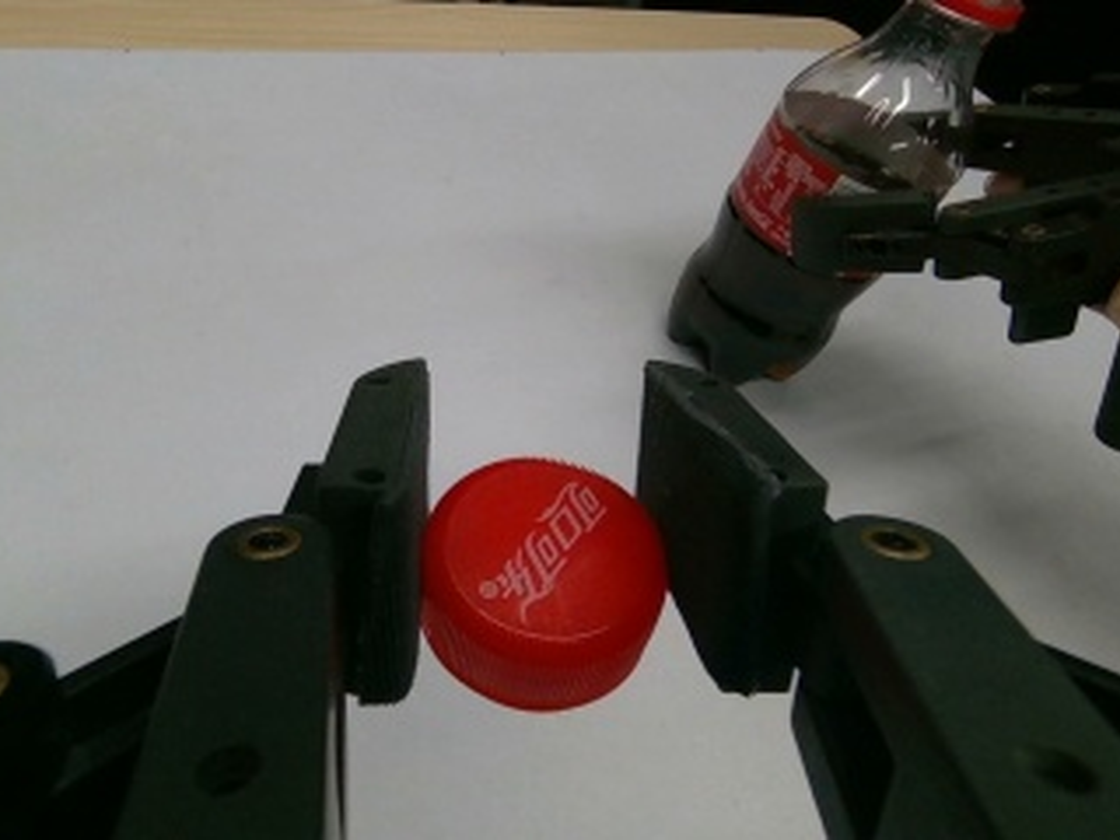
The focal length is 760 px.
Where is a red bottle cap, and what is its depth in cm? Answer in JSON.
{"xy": [544, 582], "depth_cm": 8.9}
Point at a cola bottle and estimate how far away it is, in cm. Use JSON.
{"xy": [775, 183], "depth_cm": 25.4}
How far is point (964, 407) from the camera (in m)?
0.329
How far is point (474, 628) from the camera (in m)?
0.086
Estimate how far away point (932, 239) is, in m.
0.213
